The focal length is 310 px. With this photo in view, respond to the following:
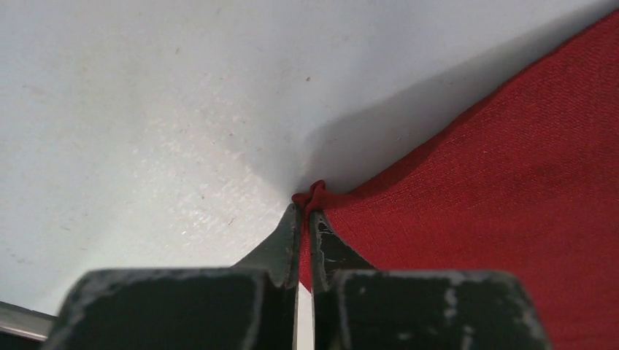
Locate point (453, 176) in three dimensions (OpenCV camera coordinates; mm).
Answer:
(63, 0, 138)

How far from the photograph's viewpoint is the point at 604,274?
18.7 centimetres

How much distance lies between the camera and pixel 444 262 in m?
0.177

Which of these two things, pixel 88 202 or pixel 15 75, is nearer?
pixel 15 75

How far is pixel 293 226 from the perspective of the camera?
0.372ft

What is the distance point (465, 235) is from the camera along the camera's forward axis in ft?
0.530

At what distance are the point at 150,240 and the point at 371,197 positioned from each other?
0.370 feet

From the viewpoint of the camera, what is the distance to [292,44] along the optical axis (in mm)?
105

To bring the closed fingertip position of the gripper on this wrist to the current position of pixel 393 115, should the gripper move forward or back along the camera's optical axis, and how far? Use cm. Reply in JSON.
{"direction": "back", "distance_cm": 2.5}

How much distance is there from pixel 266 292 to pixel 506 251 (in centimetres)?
17.5

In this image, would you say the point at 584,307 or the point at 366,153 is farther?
the point at 584,307

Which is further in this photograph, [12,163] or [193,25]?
[12,163]

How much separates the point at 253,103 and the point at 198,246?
0.288ft

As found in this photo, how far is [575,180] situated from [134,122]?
18.8 cm

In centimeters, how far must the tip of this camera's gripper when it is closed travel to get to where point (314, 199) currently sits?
1.0

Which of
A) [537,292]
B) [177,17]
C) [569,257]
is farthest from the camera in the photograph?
[537,292]

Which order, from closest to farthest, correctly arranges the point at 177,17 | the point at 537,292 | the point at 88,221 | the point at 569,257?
the point at 177,17
the point at 88,221
the point at 569,257
the point at 537,292

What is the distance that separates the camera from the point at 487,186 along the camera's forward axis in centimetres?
14.1

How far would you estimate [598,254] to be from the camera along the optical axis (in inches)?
6.84

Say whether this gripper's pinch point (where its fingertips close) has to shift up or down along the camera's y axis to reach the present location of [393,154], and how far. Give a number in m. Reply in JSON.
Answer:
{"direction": "up", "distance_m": 0.027}

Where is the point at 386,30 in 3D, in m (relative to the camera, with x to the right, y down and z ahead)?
(0.025, -0.049, 0.104)

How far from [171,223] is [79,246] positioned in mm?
51

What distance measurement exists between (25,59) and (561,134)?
0.197 metres

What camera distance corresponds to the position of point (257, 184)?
14.0 centimetres

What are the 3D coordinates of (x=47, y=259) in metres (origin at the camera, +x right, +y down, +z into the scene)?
(-0.137, 0.043, 0.161)

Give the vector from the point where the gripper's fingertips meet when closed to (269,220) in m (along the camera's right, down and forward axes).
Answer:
(-0.019, 0.004, 0.006)

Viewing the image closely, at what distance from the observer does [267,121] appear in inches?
4.78
